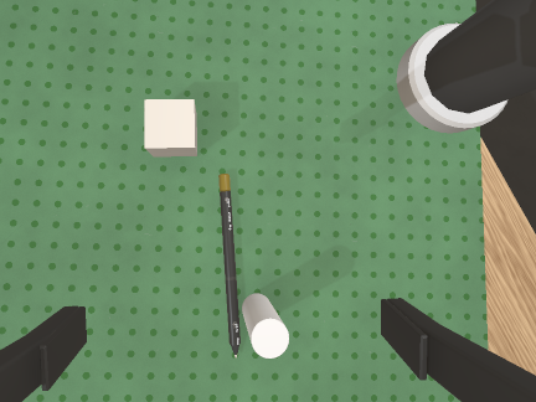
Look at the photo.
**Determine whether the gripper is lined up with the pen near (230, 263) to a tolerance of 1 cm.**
Nope.

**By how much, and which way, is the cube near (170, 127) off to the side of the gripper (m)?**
Estimate: 0.044 m to the left.

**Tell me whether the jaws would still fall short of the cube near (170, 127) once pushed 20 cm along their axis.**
Nope.

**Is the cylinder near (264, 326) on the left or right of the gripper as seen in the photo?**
My answer: right.

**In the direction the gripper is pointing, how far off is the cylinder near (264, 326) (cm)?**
I'd say 7.8 cm.

